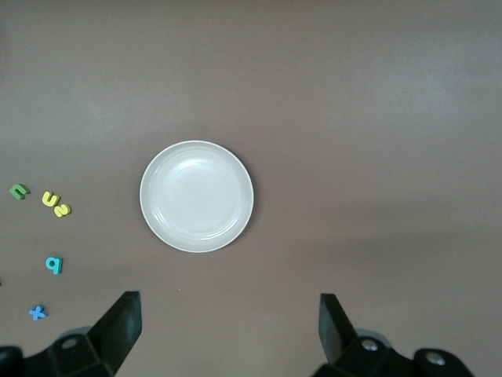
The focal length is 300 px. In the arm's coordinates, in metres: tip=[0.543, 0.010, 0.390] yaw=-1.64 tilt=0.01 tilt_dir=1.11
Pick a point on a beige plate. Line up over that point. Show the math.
Beige plate: pixel (198, 196)
Spot straight below the gripper: (247, 199)
Offset right in the picture ≈ -0.089 m
Offset up in the picture ≈ 0.004 m
Picture right, in the arm's axes = (cos(yaw), sin(yaw)) = (cos(-1.64), sin(-1.64)) = (-0.069, -0.998)
Picture up, in the arm's axes = (-sin(yaw), cos(yaw)) = (0.998, -0.069)
Move = offset right × picture right + offset up × picture up = -0.089 × (-0.069, -0.998) + 0.004 × (0.998, -0.069) = (0.010, 0.089) m
Goal = tip + move = (0.543, 0.010) + (0.010, 0.089) = (0.553, 0.099) m
Length of the move = √(0.010² + 0.089²) = 0.090 m
Lined up before moving (within 0.02 m)? 0.090 ≥ 0.02, so no
